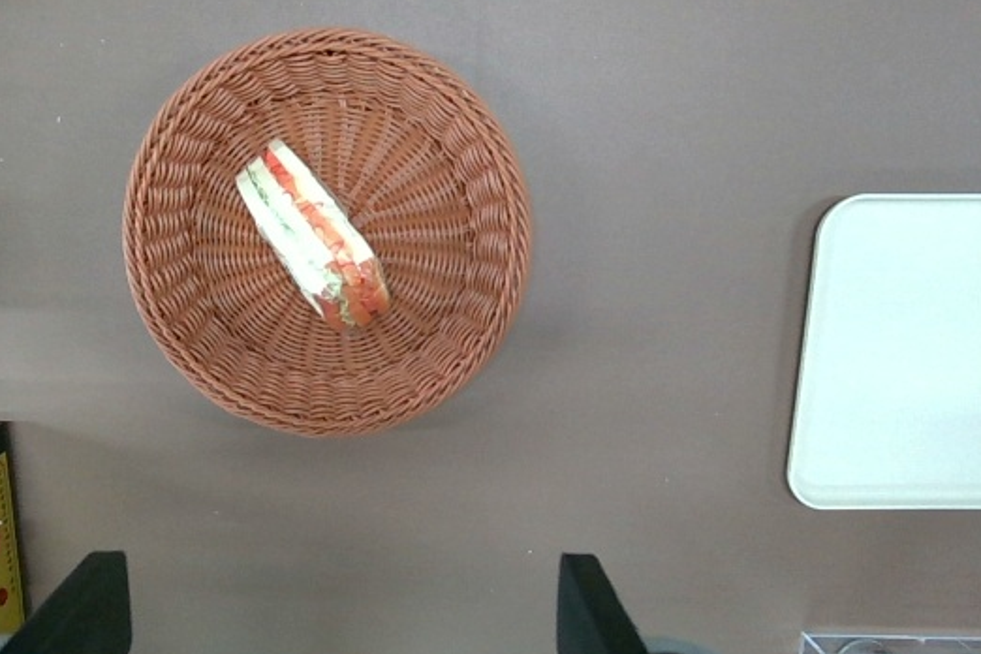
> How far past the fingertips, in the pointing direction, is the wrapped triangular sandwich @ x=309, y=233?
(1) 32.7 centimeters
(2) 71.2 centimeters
1
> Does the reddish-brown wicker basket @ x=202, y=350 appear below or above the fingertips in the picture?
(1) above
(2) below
1
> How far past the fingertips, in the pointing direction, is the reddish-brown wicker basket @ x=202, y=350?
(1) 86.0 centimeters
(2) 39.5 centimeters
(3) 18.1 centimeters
2
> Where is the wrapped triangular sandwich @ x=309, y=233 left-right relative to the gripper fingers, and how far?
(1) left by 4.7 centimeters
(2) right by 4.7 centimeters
1
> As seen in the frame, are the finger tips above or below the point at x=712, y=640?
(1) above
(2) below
1
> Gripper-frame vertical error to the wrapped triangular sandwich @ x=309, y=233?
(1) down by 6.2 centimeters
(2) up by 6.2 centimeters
2
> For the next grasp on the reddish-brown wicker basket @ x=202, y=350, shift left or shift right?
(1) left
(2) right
1
